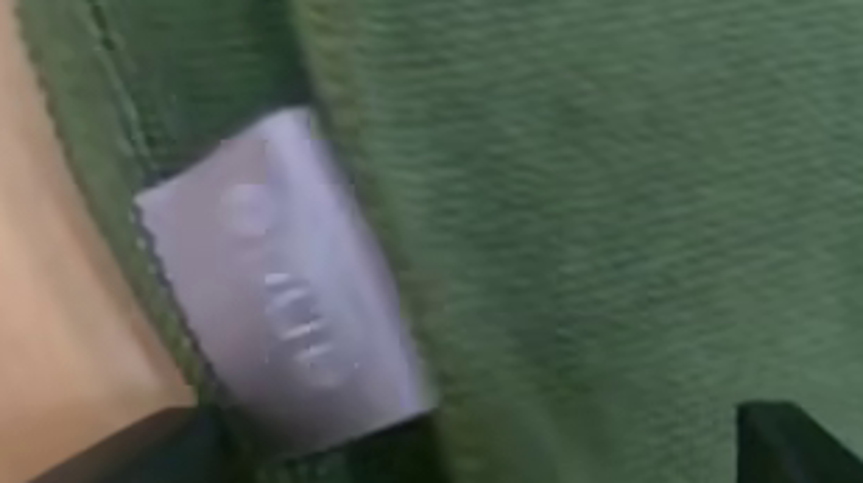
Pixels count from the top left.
Question: Across, is the small grey label bigger than 5 centimeters? (yes/no)
Answer: no

Question: Checking: how far is the small grey label from my camera right now? (in cm) No need to be exact.
Answer: About 12 centimeters from the camera.

Question: What size is the small grey label along its longest edge? (in cm) No need to be exact.
Answer: It measures roughly 4 centimeters.

